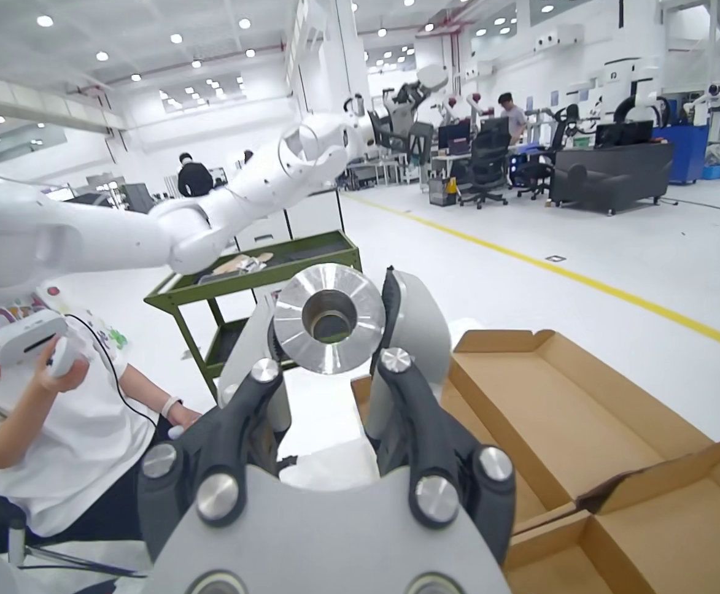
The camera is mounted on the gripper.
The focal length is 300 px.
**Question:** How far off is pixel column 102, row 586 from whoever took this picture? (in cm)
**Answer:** Approximately 55.0 cm.

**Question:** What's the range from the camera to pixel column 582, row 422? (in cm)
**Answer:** Approximately 46.1 cm.

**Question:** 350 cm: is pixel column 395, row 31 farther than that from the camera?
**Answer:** Yes.

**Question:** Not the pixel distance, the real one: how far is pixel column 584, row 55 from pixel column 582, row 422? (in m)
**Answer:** Approximately 5.699 m.

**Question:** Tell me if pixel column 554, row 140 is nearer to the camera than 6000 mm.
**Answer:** Yes.

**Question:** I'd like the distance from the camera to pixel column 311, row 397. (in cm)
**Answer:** Approximately 66.2 cm.

